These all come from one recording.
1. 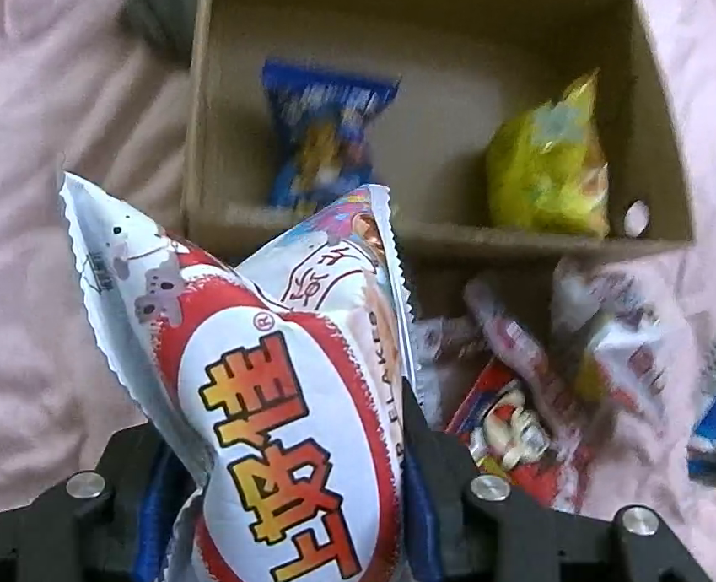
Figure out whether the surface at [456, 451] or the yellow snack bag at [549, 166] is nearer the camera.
surface at [456, 451]
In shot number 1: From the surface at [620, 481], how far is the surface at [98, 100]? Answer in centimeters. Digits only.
39.6
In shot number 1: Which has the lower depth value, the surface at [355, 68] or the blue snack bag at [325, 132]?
blue snack bag at [325, 132]
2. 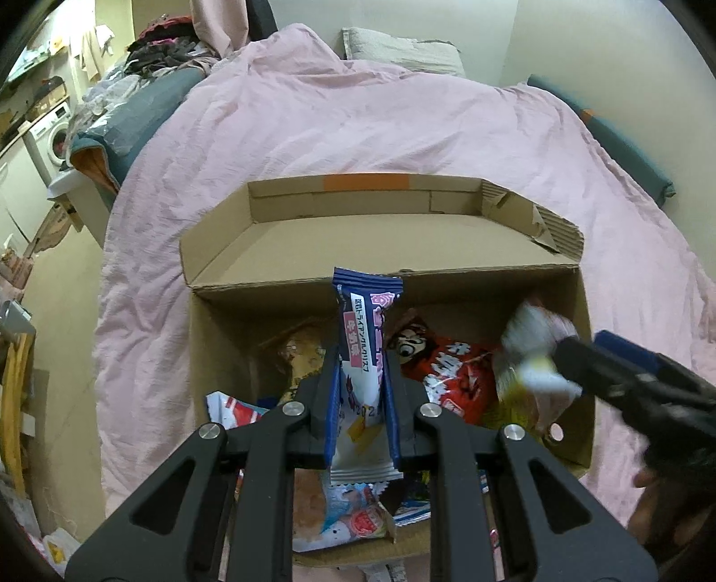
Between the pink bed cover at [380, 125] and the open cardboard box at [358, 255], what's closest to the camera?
open cardboard box
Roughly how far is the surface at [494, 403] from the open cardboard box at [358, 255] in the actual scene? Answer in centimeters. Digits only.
14.2
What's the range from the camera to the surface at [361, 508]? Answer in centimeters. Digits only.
13.1
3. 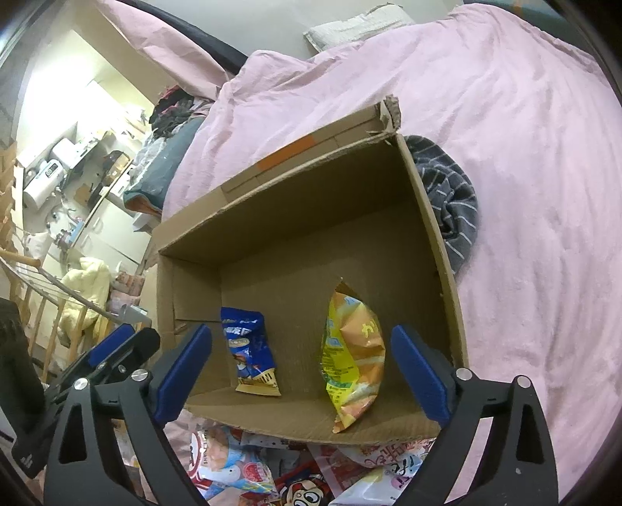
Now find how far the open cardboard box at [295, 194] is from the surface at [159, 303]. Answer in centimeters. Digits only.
19.5
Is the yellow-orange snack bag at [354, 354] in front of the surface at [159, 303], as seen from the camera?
Yep.
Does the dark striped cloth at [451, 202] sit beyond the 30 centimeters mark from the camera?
Nope.
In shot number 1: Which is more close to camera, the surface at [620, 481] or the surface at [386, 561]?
surface at [386, 561]
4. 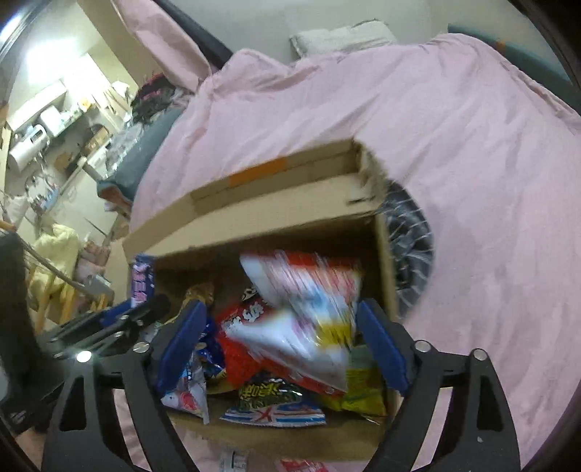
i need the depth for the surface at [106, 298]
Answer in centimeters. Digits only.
114.9
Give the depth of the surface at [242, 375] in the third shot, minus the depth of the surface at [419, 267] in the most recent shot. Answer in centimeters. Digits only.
3.5
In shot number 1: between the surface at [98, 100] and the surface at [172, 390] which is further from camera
surface at [98, 100]
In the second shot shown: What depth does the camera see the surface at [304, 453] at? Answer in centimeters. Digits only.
6.5
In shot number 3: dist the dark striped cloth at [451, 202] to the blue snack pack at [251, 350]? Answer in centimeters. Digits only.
24.9
